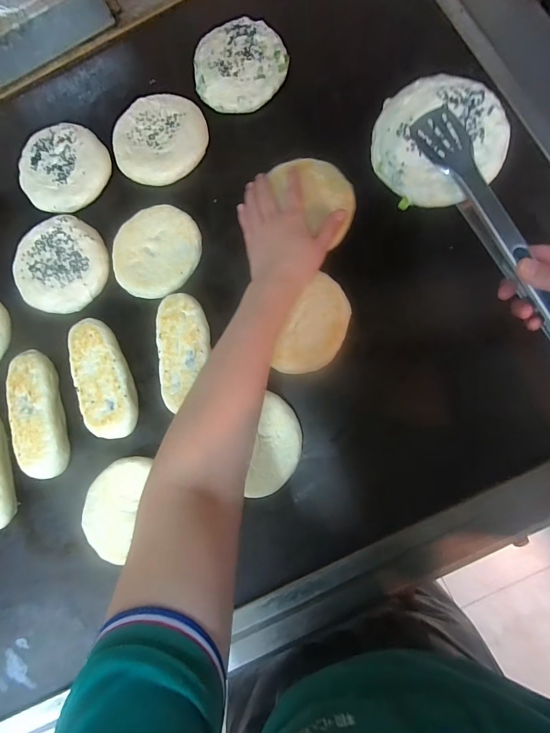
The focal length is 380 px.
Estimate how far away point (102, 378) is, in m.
0.439
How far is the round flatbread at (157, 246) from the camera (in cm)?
47.5
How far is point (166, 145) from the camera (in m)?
0.484
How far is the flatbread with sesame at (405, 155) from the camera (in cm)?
36.8
